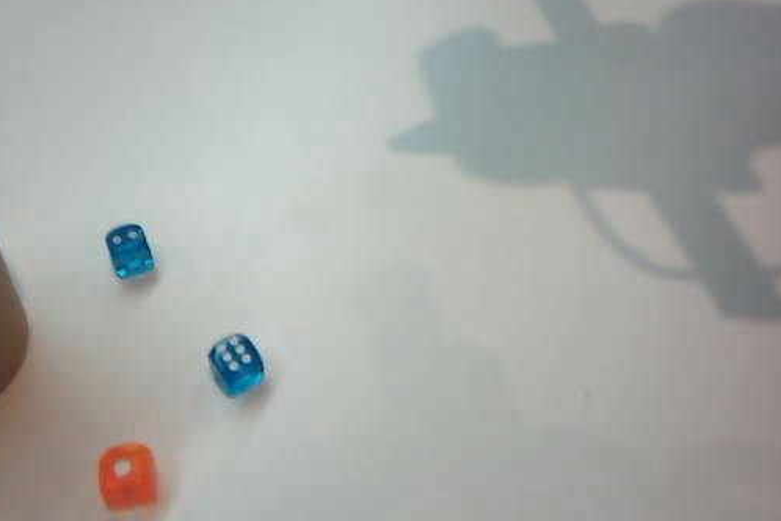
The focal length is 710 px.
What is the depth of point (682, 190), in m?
0.231
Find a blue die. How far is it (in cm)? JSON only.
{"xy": [234, 358], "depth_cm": 18.6}
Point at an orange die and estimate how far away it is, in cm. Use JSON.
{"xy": [126, 474], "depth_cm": 16.7}
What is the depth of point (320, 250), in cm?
22.2
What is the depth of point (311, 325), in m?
0.205
